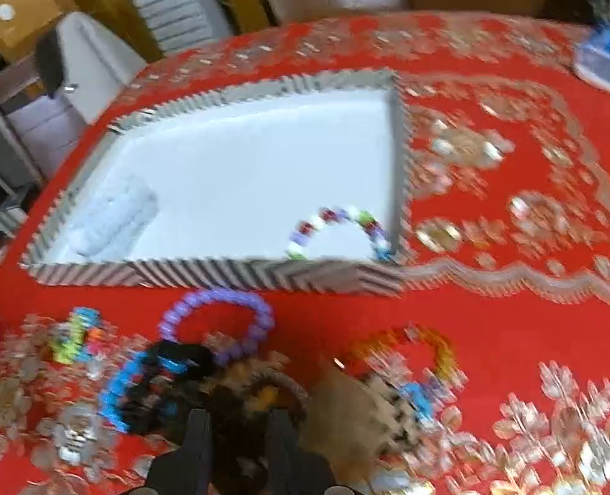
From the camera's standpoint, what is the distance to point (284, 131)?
14.13 inches

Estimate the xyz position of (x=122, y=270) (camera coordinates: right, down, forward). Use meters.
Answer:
(-0.130, 0.013, 0.257)

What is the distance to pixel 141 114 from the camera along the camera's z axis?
411mm

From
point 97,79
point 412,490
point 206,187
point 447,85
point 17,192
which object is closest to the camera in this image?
point 412,490

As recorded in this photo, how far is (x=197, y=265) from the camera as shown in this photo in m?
0.234

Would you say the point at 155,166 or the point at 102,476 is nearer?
the point at 102,476

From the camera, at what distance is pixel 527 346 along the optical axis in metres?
0.190

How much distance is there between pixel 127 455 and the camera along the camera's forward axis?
193 mm

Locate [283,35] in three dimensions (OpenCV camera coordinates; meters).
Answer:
(-0.018, -0.344, 0.560)

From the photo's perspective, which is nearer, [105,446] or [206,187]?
[105,446]

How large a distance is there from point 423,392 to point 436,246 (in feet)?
0.321

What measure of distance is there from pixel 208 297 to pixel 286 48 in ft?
1.398

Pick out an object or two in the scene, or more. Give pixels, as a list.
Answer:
- dark brown pouch (238,474)

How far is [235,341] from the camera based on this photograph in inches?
9.08

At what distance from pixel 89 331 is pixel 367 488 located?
0.232 m

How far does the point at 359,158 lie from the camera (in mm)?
311

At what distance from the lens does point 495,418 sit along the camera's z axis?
6.70 inches

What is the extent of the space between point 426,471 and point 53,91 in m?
1.073
